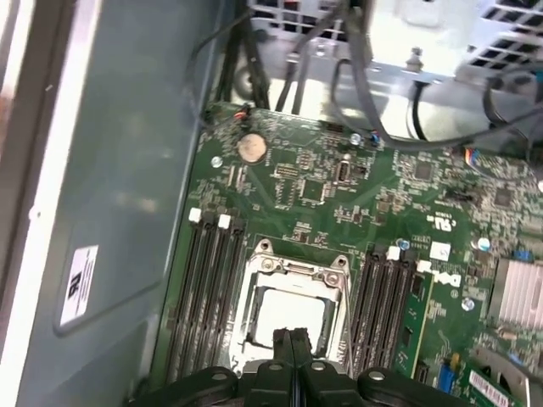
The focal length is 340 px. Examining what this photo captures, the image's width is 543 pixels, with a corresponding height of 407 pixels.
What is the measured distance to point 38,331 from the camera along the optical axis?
11.4 centimetres

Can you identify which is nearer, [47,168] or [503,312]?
[47,168]

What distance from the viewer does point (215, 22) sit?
0.24m

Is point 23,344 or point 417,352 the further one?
point 417,352

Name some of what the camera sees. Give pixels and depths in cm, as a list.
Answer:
- cpu [288,316]: 23.1 cm

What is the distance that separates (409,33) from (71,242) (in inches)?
6.85

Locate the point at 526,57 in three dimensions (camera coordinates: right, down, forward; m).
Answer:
(0.170, -0.099, 0.221)

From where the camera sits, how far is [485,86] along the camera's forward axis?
0.25 metres

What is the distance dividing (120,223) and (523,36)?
253mm

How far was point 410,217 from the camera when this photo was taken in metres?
0.24

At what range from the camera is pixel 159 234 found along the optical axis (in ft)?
0.70

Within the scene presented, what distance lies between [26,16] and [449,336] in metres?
0.28

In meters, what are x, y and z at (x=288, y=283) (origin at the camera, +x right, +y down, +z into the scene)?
(0.013, 0.053, 0.233)

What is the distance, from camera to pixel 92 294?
0.15 metres

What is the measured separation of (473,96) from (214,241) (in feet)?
0.73

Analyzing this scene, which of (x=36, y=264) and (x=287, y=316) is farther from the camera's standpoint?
(x=287, y=316)

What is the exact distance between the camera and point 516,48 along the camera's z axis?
0.702ft

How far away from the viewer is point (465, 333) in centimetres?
23.4
